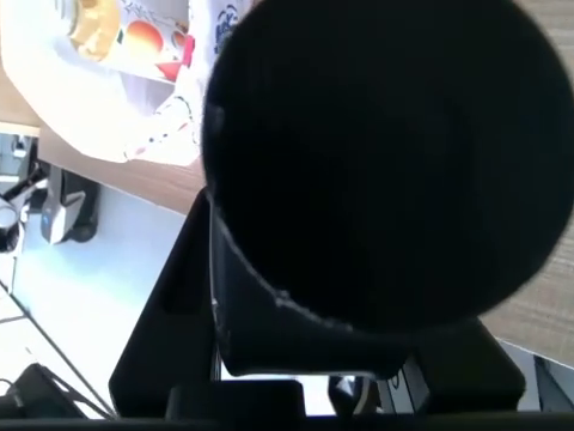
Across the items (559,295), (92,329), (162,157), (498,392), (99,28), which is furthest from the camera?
(92,329)

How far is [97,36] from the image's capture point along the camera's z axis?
0.345m

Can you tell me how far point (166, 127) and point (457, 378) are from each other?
364mm

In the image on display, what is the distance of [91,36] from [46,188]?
174.1cm

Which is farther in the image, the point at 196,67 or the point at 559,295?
the point at 196,67

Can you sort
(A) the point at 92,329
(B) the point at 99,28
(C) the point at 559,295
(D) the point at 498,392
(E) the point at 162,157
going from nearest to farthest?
(D) the point at 498,392 → (C) the point at 559,295 → (B) the point at 99,28 → (E) the point at 162,157 → (A) the point at 92,329

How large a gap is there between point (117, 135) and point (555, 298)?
0.428m

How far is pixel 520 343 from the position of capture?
0.276 m

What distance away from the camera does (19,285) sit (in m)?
2.579

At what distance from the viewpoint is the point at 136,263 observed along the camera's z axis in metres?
1.707

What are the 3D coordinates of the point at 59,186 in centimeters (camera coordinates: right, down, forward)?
(-103.5, -13.4, 169.4)

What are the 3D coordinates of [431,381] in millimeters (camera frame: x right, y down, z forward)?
(26, 30, 73)

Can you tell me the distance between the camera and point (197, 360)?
0.240 feet

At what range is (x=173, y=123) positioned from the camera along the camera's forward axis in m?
0.381

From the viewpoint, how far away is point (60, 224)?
5.700 feet

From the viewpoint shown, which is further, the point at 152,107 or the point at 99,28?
the point at 152,107

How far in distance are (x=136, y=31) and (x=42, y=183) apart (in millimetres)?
1740

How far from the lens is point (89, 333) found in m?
1.960

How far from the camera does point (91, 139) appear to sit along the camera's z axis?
41.8cm

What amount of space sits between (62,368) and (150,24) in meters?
2.329

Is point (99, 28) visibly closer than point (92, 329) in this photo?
Yes

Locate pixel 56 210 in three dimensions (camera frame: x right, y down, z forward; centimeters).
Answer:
(-105.4, -2.5, 170.6)

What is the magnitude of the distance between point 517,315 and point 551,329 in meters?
0.020
